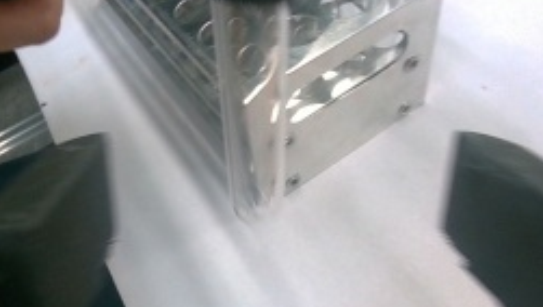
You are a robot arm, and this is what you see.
<question>Please tell me the depth of pixel (401,161) as seen from the camera. Spell it out.</question>
<answer>Two hundred thirty-four millimetres.</answer>
<question>Please tell me the depth of pixel (159,98) as seen from the camera. Spell it out.</question>
<answer>Two hundred eighty-eight millimetres.</answer>
<question>Please tell me the depth of pixel (81,282) as seen from the camera. Spell it out.</question>
<answer>Eighty-three millimetres.</answer>
